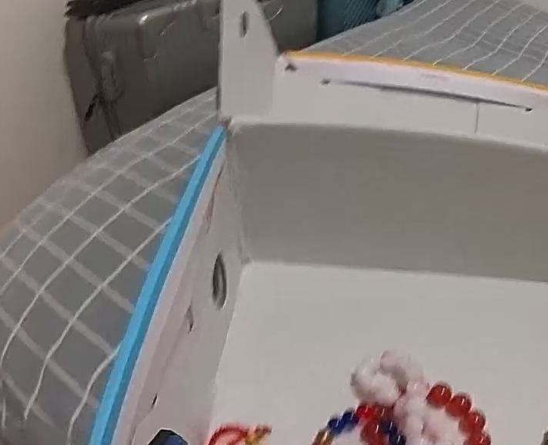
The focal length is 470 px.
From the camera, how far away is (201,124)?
1.816ft

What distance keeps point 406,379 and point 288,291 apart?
4.58 inches

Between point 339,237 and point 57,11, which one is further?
point 57,11

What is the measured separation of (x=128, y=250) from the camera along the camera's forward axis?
38.0 cm

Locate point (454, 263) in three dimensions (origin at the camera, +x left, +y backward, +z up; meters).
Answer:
(-0.134, -0.334, -0.029)

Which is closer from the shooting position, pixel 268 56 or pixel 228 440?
pixel 228 440

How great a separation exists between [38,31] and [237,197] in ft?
2.17

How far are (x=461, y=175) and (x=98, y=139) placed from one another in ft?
2.36

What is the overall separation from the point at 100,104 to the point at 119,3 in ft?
0.58

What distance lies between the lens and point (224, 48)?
11.49 inches

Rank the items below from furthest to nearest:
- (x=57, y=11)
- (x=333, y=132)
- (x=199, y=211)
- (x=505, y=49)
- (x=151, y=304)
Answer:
(x=505, y=49) → (x=57, y=11) → (x=333, y=132) → (x=199, y=211) → (x=151, y=304)

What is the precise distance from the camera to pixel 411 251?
0.33 m

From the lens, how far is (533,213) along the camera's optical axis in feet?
0.97

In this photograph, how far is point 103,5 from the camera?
26.80 inches

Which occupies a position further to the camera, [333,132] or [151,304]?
[333,132]

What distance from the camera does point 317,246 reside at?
13.58 inches

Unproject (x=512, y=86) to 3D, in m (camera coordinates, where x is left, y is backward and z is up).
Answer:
(-0.262, -0.479, 0.168)

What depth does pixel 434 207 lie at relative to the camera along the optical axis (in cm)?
30.8

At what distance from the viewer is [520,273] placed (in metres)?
0.33

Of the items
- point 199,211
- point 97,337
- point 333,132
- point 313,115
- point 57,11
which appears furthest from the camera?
point 57,11

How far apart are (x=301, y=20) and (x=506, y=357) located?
2.628 feet

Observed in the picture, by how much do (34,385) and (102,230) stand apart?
14.8 cm

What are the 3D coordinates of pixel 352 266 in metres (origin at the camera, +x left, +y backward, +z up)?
(-0.059, -0.352, -0.033)
